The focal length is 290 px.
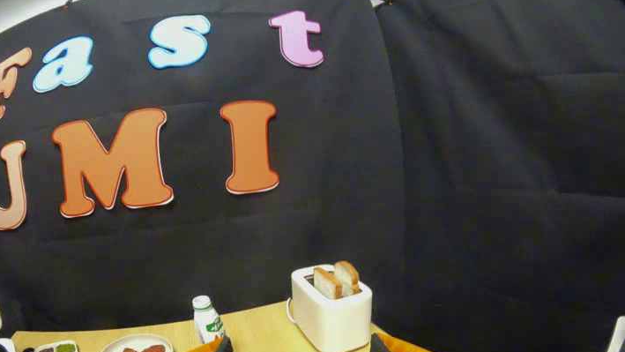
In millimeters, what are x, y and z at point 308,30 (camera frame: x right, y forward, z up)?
(-4, 880, 592)

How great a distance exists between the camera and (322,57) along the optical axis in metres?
0.901

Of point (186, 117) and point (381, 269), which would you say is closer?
point (186, 117)

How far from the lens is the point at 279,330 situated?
1.968 feet

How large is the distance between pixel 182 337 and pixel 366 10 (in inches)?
56.99

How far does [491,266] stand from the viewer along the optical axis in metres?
0.666

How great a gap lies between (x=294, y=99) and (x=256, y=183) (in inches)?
12.84

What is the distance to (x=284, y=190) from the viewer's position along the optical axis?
0.854m

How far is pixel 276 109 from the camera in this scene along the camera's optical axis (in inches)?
33.09

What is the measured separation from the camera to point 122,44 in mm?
635

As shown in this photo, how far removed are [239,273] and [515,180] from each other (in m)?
0.874

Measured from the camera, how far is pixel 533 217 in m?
0.574

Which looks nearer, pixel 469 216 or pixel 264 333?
pixel 264 333

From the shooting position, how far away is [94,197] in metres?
0.620

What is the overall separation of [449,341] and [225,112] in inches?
43.94

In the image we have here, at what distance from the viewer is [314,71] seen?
89.1cm

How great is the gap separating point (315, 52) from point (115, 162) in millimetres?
743

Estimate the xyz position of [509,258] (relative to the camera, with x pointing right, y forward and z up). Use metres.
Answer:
(0.564, 0.620, -0.234)

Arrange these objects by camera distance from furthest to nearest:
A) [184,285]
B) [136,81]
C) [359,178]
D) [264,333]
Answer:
[359,178]
[184,285]
[136,81]
[264,333]

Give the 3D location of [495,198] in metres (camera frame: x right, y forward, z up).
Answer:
(0.526, 0.683, -0.053)

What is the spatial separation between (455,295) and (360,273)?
1.177 ft

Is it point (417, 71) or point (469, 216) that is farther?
point (417, 71)

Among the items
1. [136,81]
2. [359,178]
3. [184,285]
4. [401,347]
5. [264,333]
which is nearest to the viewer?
[401,347]
